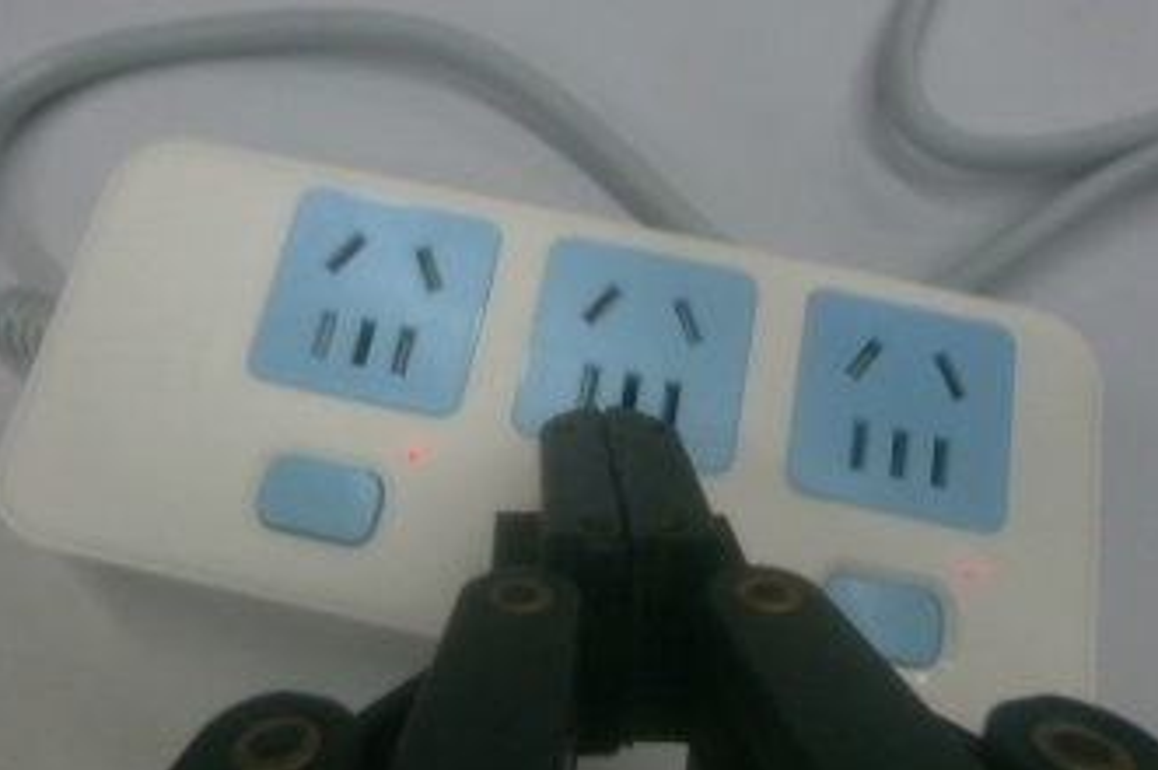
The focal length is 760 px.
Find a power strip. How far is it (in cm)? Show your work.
Position in the image: (330, 327)
Opposite edges: (49, 334), (1095, 543)
Size in pixels = √((1095 - 49)² + (543 - 334)²) = 1067 px
True size ≈ 16.4 cm
Depth = focal length × true size / size in pixels = 760 × 16.4 / 1067 = 11.7 cm
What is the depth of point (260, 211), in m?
0.125
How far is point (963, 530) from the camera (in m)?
0.114
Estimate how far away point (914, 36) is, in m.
0.166
